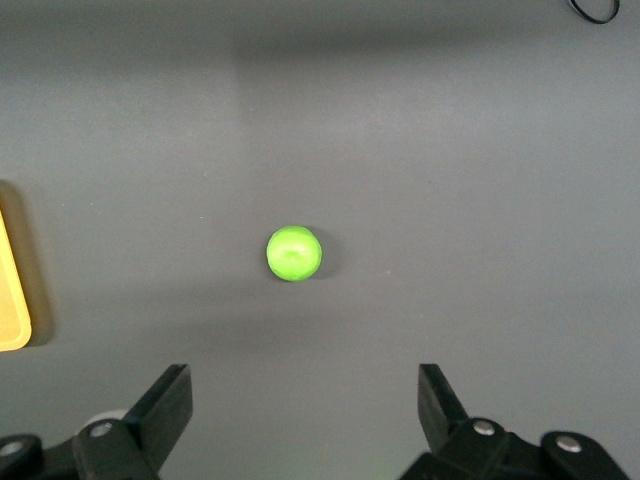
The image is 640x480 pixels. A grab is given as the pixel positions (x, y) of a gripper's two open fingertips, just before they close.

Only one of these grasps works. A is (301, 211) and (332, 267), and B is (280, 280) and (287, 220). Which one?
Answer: B

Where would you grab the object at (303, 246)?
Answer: [[264, 241], [325, 264]]

